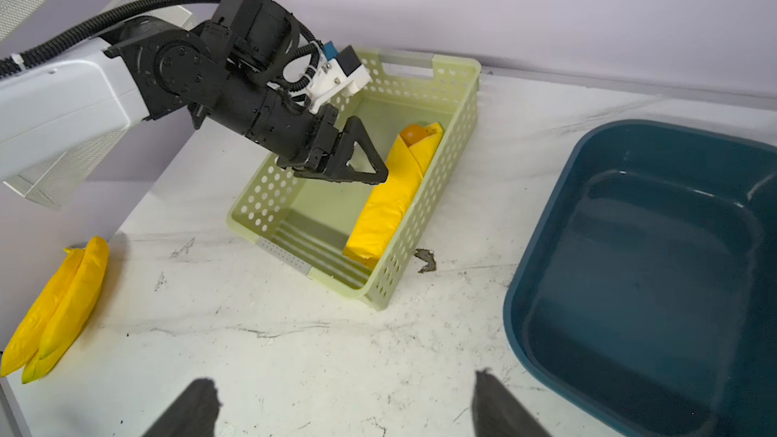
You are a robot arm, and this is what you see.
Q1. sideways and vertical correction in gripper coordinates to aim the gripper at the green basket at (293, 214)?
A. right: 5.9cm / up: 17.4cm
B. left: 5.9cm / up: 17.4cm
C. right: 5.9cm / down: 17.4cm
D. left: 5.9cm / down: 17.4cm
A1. D

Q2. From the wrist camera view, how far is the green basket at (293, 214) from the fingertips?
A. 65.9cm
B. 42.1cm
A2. B

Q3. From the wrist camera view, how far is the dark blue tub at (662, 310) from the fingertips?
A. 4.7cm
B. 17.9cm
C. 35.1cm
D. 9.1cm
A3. C

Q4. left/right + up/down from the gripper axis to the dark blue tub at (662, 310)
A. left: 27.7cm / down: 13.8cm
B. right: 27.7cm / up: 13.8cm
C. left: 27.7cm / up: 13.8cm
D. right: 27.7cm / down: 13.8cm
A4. D

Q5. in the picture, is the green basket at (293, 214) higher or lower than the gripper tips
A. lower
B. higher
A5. B

